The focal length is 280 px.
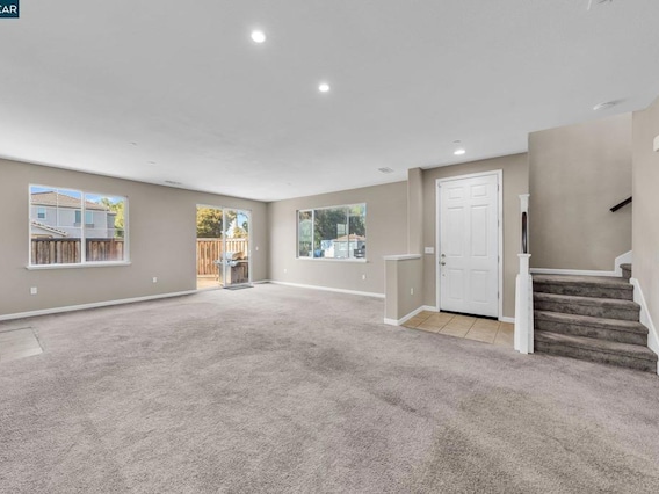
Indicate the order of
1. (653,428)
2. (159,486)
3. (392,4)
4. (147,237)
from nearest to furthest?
1. (159,486)
2. (392,4)
3. (653,428)
4. (147,237)

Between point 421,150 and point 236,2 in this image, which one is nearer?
point 236,2

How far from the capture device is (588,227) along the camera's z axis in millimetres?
4696

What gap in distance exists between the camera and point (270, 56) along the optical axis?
2.11 metres

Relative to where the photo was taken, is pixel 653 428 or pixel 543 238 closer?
pixel 653 428

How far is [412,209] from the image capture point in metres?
5.32

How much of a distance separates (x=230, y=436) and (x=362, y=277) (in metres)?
5.51

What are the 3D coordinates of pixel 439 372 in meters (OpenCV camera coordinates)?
(1.07, 1.25, 2.82)

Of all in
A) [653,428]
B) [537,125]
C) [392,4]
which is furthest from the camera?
[537,125]

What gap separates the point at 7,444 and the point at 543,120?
5508mm

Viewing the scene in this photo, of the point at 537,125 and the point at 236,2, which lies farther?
the point at 537,125

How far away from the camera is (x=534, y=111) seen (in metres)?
3.13

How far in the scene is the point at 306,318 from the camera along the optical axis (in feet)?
15.8

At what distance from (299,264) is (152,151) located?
4959 millimetres

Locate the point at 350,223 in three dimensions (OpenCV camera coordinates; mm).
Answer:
(537, -624, 7379)

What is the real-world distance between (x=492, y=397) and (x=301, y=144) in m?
3.65

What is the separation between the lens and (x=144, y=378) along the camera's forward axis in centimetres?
257

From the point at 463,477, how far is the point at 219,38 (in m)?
3.10

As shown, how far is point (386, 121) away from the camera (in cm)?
329

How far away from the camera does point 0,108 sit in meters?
2.83

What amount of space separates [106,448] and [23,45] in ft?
9.32

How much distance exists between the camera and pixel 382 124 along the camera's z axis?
3.38 meters

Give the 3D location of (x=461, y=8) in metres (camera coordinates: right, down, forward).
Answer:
(0.78, -1.43, 1.72)
